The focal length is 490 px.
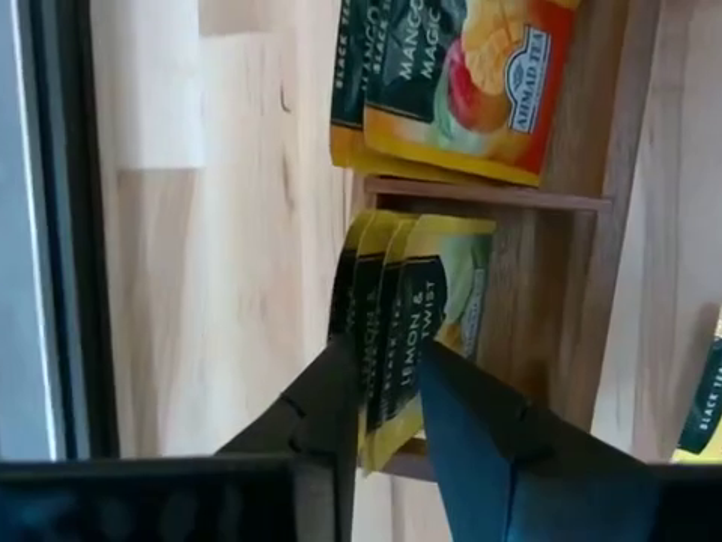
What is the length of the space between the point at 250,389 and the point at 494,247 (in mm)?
124

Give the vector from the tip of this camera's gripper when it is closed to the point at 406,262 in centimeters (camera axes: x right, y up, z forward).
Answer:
(0.4, 2.2, 1.3)

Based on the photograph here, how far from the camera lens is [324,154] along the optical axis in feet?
0.656

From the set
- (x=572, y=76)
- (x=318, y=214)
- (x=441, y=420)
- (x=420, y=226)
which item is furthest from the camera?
(x=318, y=214)

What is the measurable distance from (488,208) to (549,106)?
0.134 ft

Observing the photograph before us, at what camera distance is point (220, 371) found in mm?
221

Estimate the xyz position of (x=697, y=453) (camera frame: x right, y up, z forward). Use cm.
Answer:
(12.0, -6.5, 17.4)

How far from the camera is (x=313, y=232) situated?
205mm

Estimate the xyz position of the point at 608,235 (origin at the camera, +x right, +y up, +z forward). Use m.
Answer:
(0.072, 0.010, 0.143)

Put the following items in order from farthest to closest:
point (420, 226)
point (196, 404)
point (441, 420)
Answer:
point (196, 404)
point (420, 226)
point (441, 420)

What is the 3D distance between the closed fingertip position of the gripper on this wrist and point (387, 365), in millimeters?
11

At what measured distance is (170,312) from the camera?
22.2 cm

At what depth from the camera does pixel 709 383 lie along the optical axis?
171mm

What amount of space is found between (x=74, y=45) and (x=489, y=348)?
0.215 meters

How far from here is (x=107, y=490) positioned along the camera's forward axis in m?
0.035

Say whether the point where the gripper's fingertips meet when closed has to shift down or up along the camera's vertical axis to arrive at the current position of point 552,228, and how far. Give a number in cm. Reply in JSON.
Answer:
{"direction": "up", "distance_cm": 3.4}

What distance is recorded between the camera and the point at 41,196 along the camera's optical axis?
21.0cm

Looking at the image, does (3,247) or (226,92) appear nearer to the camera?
(226,92)

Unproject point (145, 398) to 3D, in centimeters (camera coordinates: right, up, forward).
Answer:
(-10.4, -6.1, 23.0)

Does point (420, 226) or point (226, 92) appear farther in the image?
point (226, 92)

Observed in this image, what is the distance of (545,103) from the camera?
0.540 feet

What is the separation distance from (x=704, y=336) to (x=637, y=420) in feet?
0.130

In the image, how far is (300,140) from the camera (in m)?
0.202

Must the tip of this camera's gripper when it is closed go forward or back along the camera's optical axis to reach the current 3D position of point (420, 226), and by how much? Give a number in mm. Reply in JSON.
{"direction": "forward", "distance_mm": 20}

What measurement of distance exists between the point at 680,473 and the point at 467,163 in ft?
0.425

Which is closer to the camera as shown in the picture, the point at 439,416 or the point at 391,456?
the point at 439,416

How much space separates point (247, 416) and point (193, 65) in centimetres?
15.6
